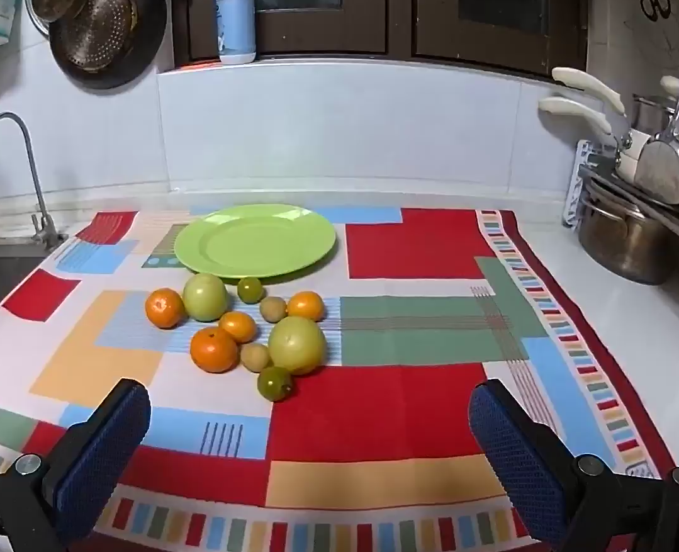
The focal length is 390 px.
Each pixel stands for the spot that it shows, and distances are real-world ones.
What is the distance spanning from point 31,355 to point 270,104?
476 mm

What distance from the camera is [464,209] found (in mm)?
620

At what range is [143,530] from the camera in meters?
0.189

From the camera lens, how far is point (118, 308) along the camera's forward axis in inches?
15.45

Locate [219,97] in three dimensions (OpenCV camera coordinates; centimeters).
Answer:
(-18.2, -27.6, 53.4)

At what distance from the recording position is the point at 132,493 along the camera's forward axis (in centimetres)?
21.2

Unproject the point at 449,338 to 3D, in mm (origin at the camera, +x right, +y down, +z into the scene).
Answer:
(110, 63, 373)

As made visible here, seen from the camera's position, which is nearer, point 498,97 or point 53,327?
point 53,327

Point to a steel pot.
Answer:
(622,236)

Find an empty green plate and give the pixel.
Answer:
[255,240]

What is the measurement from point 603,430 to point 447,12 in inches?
24.83

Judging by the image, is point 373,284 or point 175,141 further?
point 175,141

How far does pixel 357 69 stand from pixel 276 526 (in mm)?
567

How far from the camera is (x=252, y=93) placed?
1.753ft

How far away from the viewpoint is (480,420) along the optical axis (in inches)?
3.97

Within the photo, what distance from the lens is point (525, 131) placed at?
572 mm

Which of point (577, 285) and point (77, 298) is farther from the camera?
point (577, 285)

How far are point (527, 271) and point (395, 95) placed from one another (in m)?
0.322

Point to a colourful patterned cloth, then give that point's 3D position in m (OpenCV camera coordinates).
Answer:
(367, 418), at (0.023, 0.112, 0.289)

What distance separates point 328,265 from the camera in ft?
1.603
